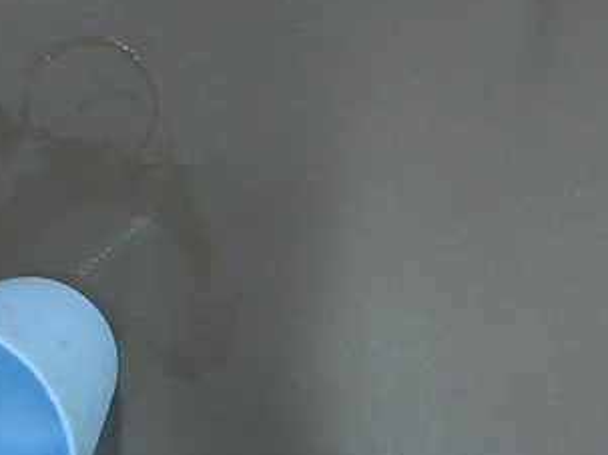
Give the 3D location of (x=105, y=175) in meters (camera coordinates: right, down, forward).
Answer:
(-0.065, -0.017, 0.302)

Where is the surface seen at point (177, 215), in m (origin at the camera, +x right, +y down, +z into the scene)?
(-0.041, -0.004, 0.304)

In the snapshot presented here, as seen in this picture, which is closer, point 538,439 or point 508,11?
point 508,11

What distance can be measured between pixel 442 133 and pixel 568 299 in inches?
2.68

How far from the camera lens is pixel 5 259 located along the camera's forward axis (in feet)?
1.015

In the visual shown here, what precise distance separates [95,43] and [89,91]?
1.6 cm

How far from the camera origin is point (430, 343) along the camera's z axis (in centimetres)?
30.8

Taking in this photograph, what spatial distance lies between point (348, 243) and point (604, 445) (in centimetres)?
10.8

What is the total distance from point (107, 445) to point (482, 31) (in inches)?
7.33

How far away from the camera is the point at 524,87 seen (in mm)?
291

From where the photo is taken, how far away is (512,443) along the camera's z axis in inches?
12.33

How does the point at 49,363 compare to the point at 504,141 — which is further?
the point at 504,141

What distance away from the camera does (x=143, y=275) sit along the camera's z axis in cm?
30.8

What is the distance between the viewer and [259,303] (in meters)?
0.308

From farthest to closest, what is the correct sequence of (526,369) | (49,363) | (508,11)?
(526,369)
(508,11)
(49,363)

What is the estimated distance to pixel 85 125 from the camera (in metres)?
0.299

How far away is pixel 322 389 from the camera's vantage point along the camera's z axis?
0.313 meters

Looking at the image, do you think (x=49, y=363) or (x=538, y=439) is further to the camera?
(x=538, y=439)

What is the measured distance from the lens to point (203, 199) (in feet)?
0.992

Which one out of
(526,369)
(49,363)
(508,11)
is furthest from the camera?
(526,369)

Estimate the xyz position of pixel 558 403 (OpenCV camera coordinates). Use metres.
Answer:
(0.084, 0.058, 0.310)

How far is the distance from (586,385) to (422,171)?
89mm

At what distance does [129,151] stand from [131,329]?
2.36 inches
